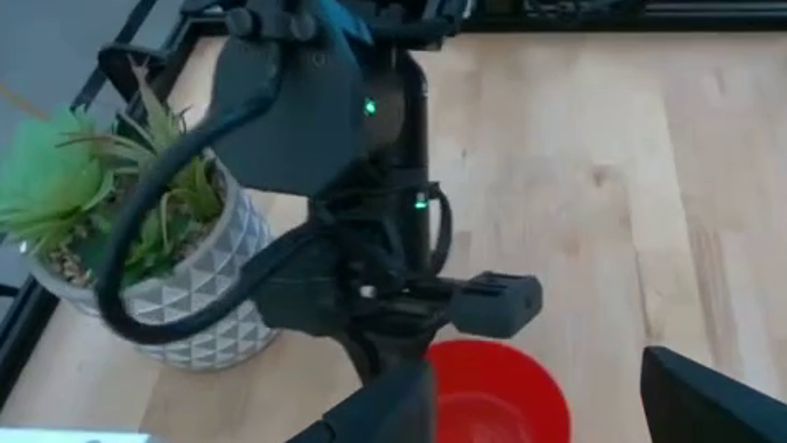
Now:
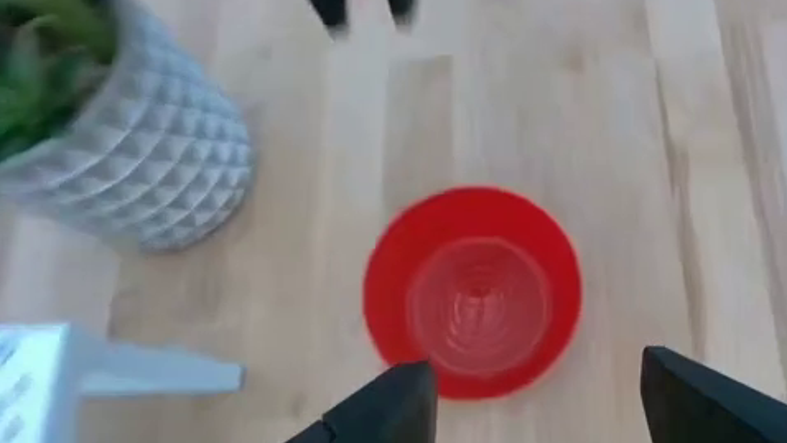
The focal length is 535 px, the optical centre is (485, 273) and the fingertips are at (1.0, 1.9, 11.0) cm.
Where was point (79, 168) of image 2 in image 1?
[167, 301]
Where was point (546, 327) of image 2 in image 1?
out of view
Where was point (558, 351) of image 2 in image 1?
out of view
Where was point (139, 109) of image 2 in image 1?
[225, 259]
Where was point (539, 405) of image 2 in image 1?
out of view
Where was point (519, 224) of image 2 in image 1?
[515, 381]
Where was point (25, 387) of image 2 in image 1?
out of view
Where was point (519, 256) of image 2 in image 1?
[510, 412]
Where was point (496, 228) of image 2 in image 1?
[493, 384]
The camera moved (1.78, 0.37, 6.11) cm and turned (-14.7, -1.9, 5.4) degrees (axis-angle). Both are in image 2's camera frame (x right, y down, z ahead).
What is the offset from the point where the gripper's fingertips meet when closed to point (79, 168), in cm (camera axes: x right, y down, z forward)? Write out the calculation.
Same point in image 1: (167, 301)
Lens distortion: small
With the camera's turn undone = (167, 301) rotated by (14.7, 1.9, -5.4) degrees = (184, 192)
Shift in x = 184 - 79 = 105 px
Pixels from centre = 184 - 485 = -301 px
Depth = (focal length * move right - pixels from centre * move ahead) / shift = (535 * 1.78 - (-301) * 6.11) / 105 = (952.3 - (-1839.11)) / 105 = 2791.41 / 105 = 26.6 cm
Right of the camera ≈ -20.5 cm
Down from the camera ≈ -5.3 cm
From the fingertips = (right, down, depth) - fingertips = (-20.5, -5.3, 26.6) - (1.0, 1.9, 11.0) = (-21.5, -7.2, 15.6) cm
If I closed now, would that point be between the fingertips? no
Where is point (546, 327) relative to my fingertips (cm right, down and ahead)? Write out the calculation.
Same point in image 1: out of view, so can't triangulate
Estimated depth ≈ 31.3 cm
Right of the camera = (x - centre x) * depth / focal length = (546 - 485) * 31.3 / 535 = 3.6 cm
Down from the camera = (y - centre y) * depth / focal length = (327 - 273) * 31.3 / 535 = 3.2 cm
From the fingertips = (right, down, depth) - fingertips = (3.6, 3.2, 31.3) - (1.0, 1.9, 11.0) = (2.6, 1.3, 20.3) cm
If I closed now, would that point be between the fingertips? no
